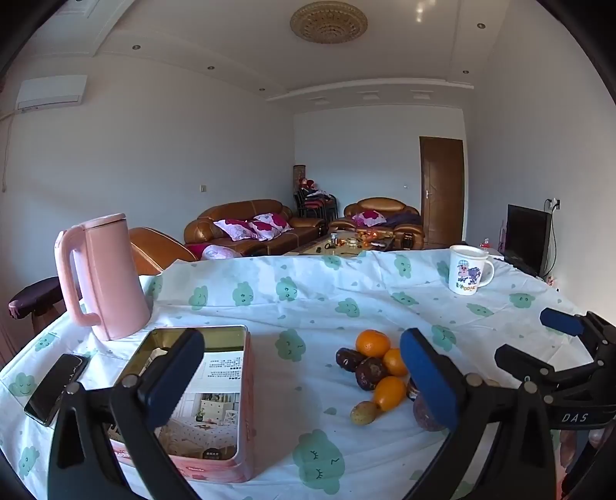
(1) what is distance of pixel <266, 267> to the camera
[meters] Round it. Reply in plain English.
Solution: Pixel <266, 267> appears at a camera distance of 0.52 m.
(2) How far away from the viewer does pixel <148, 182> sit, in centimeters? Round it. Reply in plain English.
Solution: The camera is separated from pixel <148, 182> by 206 cm.
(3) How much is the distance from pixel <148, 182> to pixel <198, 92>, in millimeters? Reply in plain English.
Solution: The distance from pixel <148, 182> to pixel <198, 92> is 1462 mm.
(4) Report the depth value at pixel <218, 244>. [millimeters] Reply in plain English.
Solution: The distance from the camera to pixel <218, 244> is 2319 mm.
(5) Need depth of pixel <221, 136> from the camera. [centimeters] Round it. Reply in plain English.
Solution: Along the camera's viewing axis, pixel <221, 136> is 290 cm out.
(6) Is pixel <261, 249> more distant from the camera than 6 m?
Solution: No
